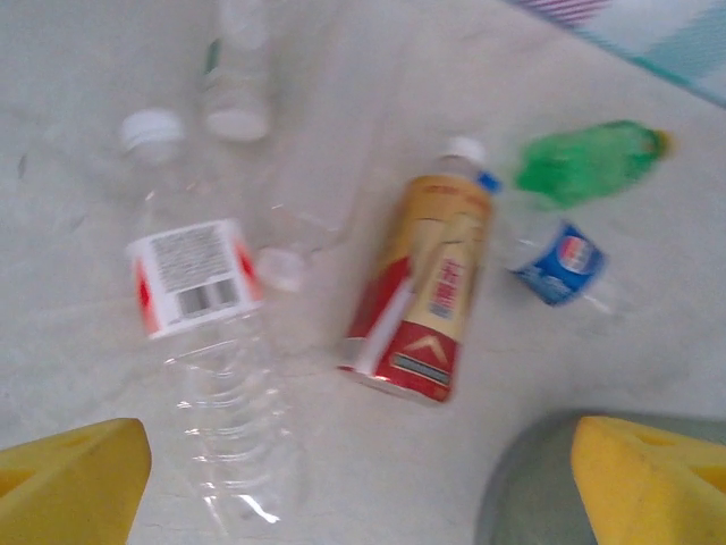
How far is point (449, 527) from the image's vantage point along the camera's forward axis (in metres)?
0.316

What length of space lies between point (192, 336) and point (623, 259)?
387 mm

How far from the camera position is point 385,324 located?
0.254m

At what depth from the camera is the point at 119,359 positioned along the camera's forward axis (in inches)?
10.03

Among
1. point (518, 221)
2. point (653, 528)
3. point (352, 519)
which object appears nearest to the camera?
point (653, 528)

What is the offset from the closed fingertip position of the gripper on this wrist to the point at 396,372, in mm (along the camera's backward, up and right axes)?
(-154, -20, 21)

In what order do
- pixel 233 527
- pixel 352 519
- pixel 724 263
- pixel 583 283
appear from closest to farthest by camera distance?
pixel 233 527
pixel 352 519
pixel 583 283
pixel 724 263

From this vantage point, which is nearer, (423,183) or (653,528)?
(653,528)

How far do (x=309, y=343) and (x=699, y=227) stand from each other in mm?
444

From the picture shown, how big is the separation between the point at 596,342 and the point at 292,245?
29.2cm

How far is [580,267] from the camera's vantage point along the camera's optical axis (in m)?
0.319

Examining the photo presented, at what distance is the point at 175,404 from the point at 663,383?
1.403 ft

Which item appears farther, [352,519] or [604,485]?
[352,519]

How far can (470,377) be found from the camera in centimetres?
34.0

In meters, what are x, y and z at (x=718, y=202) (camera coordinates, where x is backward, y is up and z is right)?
(-0.488, 0.079, 0.401)

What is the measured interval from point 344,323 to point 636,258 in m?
0.308

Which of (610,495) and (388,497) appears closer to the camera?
(610,495)

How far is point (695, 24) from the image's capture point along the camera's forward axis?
1.445 feet

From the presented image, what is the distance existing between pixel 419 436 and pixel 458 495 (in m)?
0.054

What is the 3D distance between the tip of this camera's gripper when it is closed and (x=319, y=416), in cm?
21.0

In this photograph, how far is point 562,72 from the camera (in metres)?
0.424

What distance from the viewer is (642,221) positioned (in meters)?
0.437

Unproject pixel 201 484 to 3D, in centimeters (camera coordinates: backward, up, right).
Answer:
(-26.1, -12.4, -9.2)

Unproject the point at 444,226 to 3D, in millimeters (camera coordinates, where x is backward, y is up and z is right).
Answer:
(-275, 29, 54)

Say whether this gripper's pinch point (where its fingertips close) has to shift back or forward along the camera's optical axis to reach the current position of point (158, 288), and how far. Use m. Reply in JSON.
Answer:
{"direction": "forward", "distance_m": 0.120}

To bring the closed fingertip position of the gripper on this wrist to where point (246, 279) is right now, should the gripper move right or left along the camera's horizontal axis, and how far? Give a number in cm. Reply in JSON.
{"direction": "left", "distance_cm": 5.8}

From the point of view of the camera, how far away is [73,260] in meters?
0.253
